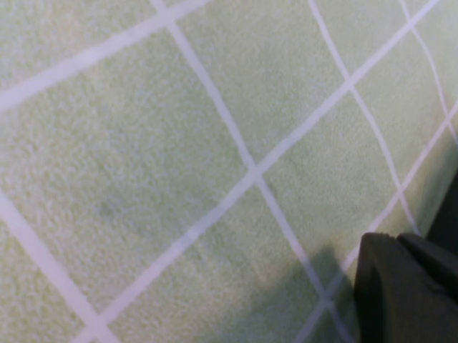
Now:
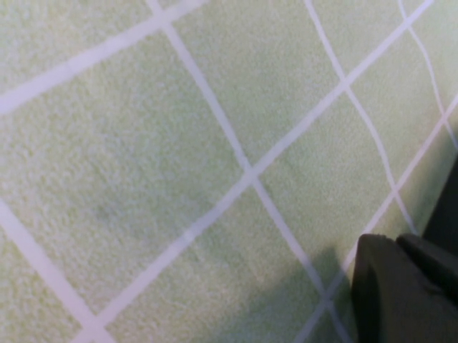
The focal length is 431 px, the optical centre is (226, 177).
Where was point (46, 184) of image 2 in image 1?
[49, 179]
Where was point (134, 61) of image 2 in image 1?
[138, 57]
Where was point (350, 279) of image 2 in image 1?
[352, 278]
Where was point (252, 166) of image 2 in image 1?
[256, 164]
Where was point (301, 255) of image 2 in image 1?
[301, 254]
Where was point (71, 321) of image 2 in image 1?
[74, 319]
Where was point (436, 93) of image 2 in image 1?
[440, 94]
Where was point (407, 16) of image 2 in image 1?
[410, 17]
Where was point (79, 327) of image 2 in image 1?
[82, 325]
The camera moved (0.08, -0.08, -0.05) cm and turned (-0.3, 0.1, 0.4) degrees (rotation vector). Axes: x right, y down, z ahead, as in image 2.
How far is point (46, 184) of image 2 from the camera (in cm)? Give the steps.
In image 1: (49, 179)
Lens distortion: small
Corrected for the turn = (49, 179) rotated by (0.3, -0.1, -0.4) degrees = (48, 178)
Disparity in y = 178 − 184 = -6 px, too small to triangulate
Estimated depth ≈ 7.3 cm
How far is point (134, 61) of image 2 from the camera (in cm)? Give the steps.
In image 1: (138, 57)
Lens distortion: small
Corrected for the turn = (138, 57) rotated by (0.3, -0.1, -0.4) degrees = (136, 55)
Disparity in y = 55 − 61 = -6 px, too small to triangulate
Estimated depth ≈ 8.6 cm
